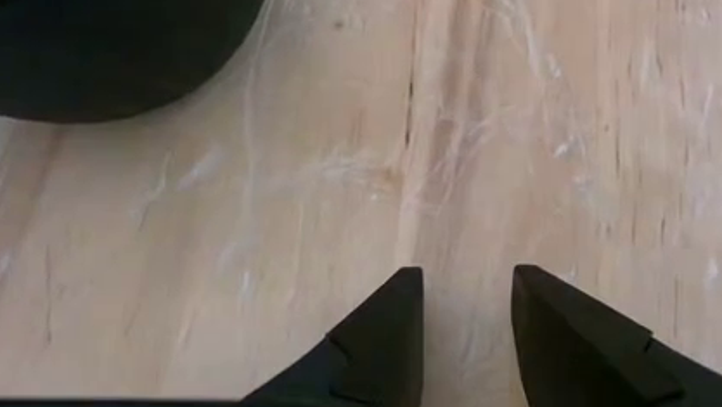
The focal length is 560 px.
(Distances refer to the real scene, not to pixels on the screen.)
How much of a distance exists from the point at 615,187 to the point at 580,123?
0.060 ft

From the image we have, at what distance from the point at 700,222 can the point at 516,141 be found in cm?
4.5

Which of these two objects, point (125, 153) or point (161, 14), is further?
point (125, 153)

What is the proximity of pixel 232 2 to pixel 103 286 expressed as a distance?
7.1 centimetres

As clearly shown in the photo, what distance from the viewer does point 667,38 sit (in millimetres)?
140

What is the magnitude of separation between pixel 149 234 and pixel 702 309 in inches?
4.95

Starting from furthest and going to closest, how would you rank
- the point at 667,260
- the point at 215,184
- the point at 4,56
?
the point at 215,184 > the point at 667,260 > the point at 4,56

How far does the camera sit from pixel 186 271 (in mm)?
133

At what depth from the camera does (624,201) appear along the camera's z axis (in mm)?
125

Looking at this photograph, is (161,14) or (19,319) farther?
(19,319)

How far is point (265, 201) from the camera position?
0.137 metres

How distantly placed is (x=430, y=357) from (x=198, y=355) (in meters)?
0.050

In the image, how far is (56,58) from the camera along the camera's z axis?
0.103m

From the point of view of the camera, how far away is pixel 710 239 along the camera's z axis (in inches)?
4.67

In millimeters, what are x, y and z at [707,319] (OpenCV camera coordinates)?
(73, 24, 112)

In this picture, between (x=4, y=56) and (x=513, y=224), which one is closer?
(x=4, y=56)

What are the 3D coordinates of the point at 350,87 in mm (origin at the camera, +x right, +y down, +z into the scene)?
(-2, -30, 147)

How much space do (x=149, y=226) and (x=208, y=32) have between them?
4.8 centimetres

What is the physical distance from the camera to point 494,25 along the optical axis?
148 mm

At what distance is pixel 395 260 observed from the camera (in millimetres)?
127

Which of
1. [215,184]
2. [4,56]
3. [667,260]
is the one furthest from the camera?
[215,184]

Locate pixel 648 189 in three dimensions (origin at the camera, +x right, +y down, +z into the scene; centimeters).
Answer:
(6.7, -0.3, 12.5)

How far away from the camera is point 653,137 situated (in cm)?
13.0
